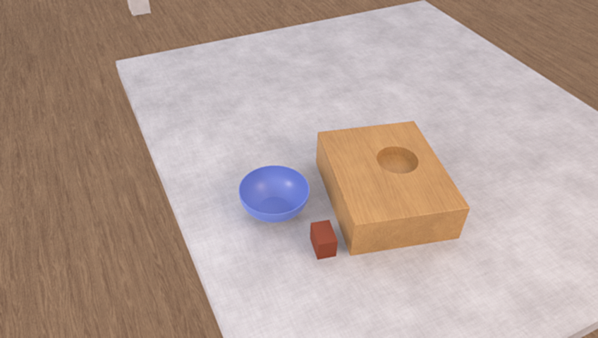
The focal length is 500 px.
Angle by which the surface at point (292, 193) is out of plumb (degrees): 51
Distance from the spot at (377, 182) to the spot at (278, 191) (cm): 13.1
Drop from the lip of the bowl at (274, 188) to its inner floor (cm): 3.3
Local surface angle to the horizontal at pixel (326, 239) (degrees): 1
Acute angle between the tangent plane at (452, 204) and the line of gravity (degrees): 90
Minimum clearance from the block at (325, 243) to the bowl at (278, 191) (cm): 2.2
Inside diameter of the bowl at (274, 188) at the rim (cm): 8.4
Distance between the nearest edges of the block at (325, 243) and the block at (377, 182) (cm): 1.6
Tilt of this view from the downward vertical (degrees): 48
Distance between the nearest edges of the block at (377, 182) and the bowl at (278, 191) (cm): 3.0
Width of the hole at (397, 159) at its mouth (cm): 5.2
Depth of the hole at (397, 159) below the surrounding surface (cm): 1.4
